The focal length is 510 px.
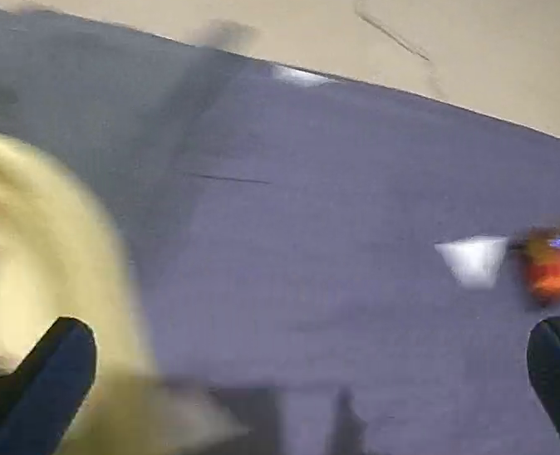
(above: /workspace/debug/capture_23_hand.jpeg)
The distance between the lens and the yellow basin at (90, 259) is 24 cm.
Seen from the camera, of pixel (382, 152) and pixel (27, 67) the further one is pixel (382, 152).
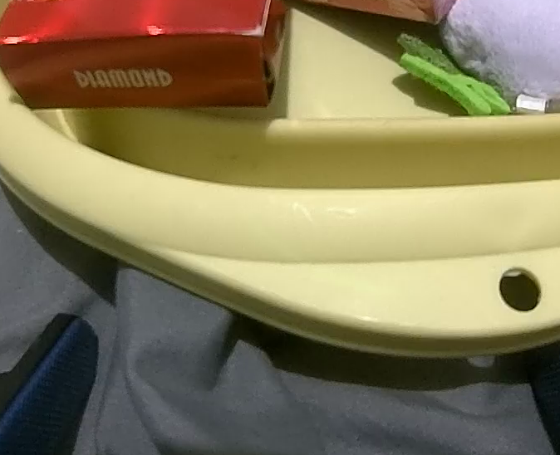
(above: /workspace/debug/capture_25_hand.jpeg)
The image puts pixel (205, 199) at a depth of 9 cm.
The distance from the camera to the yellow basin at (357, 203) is 8 cm.
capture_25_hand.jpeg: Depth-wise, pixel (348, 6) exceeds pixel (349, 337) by 7 cm.
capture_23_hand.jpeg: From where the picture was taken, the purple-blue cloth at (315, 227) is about 31 cm away.
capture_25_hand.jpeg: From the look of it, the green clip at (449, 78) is 13 cm from the camera.
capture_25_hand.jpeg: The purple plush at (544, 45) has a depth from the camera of 11 cm.
